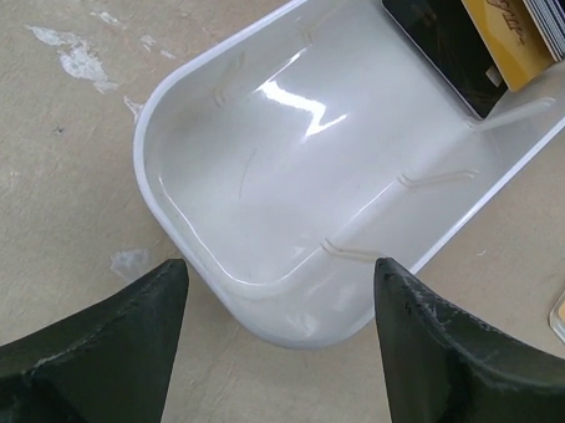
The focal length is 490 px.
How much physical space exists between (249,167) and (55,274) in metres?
0.097

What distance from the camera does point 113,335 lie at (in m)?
0.091

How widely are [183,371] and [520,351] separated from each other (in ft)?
0.570

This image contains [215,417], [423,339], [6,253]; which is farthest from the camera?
[215,417]

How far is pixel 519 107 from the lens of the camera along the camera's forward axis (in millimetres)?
255

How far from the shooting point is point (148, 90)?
222 millimetres

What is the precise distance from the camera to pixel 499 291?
27.5 centimetres

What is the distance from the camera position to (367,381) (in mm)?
251

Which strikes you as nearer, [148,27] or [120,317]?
[120,317]

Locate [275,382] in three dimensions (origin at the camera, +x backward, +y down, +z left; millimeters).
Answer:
(-237, 82, 3)

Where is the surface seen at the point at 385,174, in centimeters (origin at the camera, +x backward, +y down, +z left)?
(-25.3, -1.9, -5.4)

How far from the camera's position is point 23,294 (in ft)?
0.679

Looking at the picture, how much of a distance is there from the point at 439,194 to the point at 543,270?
0.098 metres

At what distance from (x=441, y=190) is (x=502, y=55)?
82 millimetres

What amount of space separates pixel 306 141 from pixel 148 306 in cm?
14.9

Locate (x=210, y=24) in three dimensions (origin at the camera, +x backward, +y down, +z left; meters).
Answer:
(-0.230, -0.090, 0.034)

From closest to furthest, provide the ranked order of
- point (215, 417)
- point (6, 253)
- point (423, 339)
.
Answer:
point (423, 339) → point (6, 253) → point (215, 417)

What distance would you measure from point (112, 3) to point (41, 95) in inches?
2.06

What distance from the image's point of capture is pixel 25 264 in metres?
0.207

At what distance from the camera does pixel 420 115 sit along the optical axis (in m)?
0.260

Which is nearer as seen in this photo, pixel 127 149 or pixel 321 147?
pixel 127 149

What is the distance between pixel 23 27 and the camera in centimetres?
20.8
